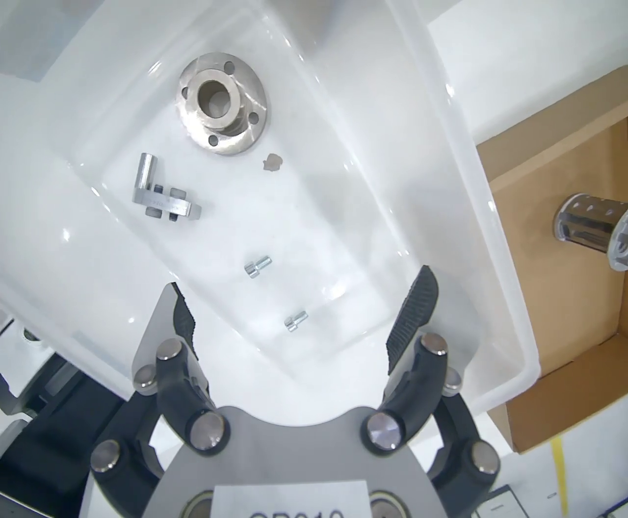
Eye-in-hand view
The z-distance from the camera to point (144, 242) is 19 centimetres.
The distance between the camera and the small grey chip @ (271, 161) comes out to 17 centimetres.
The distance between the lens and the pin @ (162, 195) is 16 centimetres.
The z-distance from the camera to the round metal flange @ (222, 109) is 15 centimetres.
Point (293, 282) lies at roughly 22 centimetres from the camera.
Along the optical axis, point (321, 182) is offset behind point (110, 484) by 12 centimetres.
